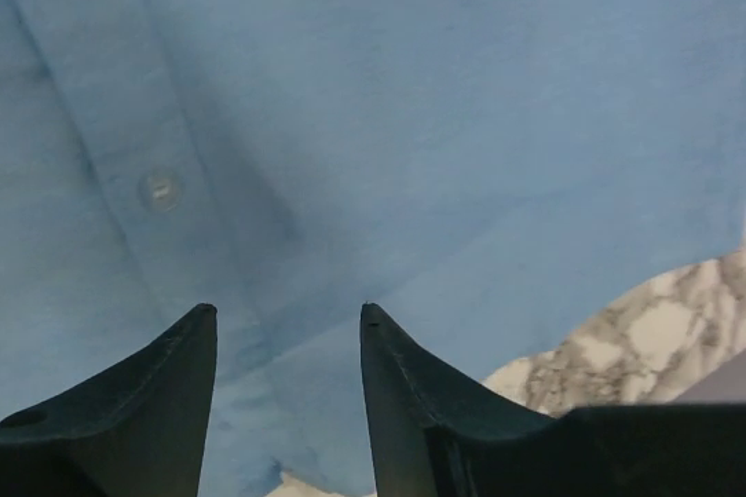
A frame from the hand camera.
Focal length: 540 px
From the image, the width of the button near (160, 186) is estimated at 13 millimetres.
As for the button near (160, 186) and the blue cloth near (465, 120), the farther away is the blue cloth.
